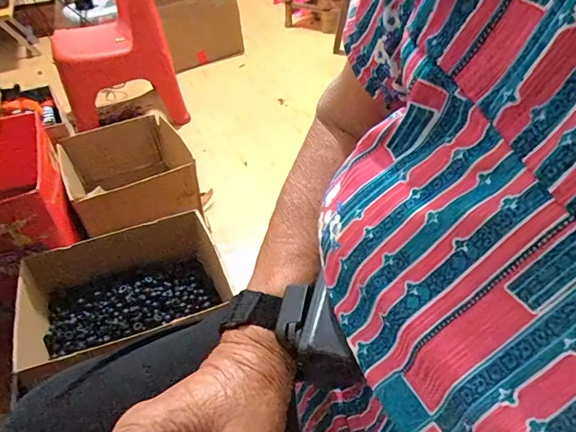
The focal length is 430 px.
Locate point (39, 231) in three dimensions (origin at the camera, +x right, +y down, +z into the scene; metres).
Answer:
(-0.491, 0.031, 0.839)

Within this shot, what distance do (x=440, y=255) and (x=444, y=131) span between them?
51mm

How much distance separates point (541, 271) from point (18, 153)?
1150 millimetres

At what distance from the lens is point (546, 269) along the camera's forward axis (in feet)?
0.47

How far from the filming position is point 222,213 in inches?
72.19

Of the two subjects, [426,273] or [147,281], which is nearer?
[426,273]

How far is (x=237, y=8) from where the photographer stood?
2.07 metres

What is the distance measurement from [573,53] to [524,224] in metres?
0.05

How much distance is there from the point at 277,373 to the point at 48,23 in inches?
102.82

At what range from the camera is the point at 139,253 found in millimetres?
896

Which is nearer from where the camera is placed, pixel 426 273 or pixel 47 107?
pixel 426 273

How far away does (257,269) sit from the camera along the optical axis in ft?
0.92

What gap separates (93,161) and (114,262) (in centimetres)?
40.9

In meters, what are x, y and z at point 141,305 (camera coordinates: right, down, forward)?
(-0.276, 0.168, 0.802)

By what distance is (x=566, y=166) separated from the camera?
13.3 cm

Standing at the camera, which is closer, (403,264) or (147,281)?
(403,264)

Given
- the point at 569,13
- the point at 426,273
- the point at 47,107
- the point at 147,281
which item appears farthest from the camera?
the point at 47,107

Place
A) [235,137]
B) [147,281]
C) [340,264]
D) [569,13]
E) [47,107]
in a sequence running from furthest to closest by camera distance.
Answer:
[235,137] → [47,107] → [147,281] → [340,264] → [569,13]

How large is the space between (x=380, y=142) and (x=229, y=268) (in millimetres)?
2031

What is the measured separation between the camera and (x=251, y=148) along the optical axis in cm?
175.5

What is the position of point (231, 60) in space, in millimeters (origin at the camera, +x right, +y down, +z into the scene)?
(-284, -775, 2134)

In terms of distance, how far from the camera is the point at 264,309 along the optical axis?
24.8 cm

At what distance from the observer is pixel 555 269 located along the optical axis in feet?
0.46
